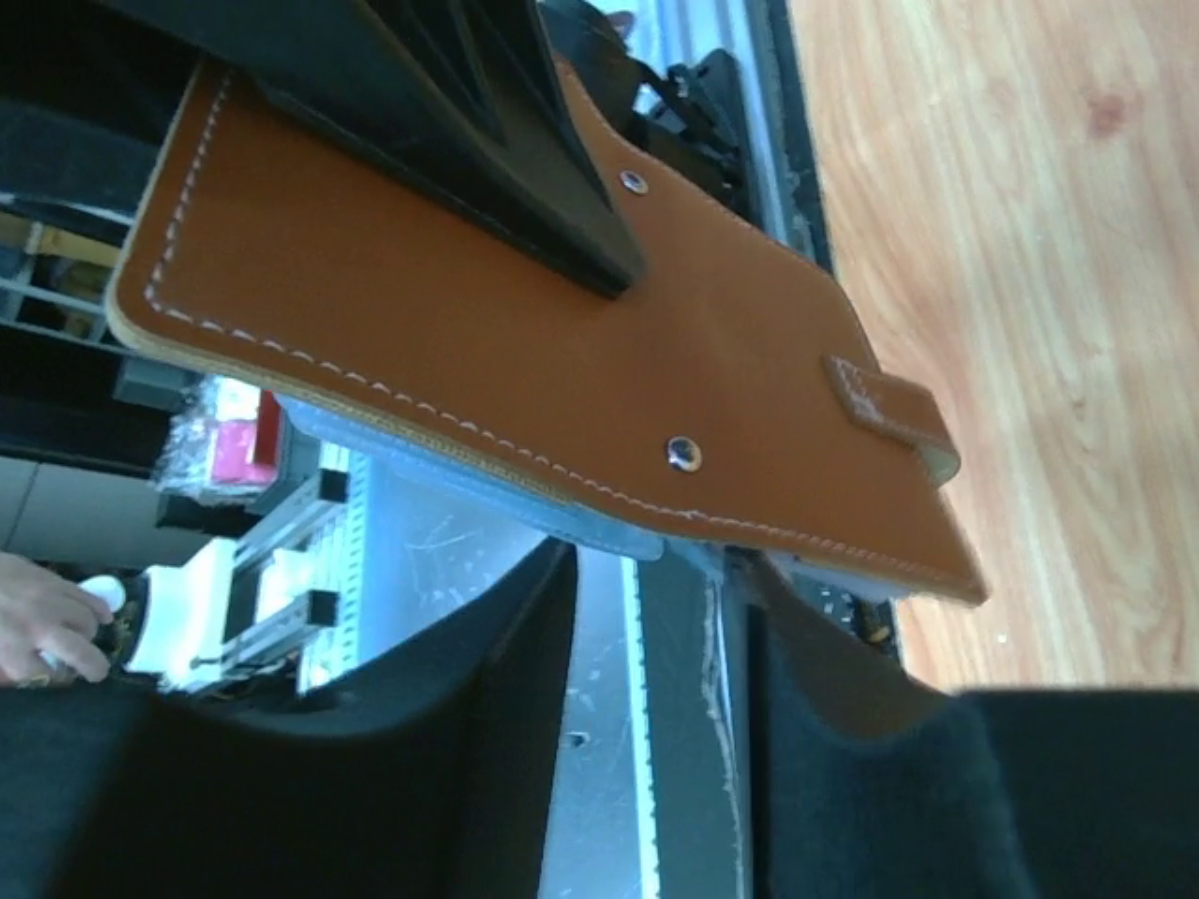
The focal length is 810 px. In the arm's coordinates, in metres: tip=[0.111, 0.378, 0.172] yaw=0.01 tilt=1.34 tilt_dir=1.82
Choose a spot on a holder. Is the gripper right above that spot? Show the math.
Holder: at (516, 338)
Spot straight below the gripper: (1024, 637)
Offset right in the image ≈ 0.021 m (measured parallel to the ground, though from here the point appears left of the landing spot)
Offset up in the image ≈ 0.019 m
Image right, in the arm's axes = (cos(yaw), sin(yaw)) = (cos(0.01), sin(0.01)) = (1.000, 0.010)
Image up, in the arm's axes = (-sin(yaw), cos(yaw)) = (-0.010, 1.000)
Move = offset right × image right + offset up × image up = 0.021 × (1.000, 0.010) + 0.019 × (-0.010, 1.000) = (0.021, 0.019) m
New position = tip + move = (0.111, 0.378) + (0.021, 0.019) = (0.132, 0.397) m
Distance to move = √(0.021² + 0.019²) = 0.028 m
Lined up (within 0.02 m)? 0.028 ≥ 0.02, so no
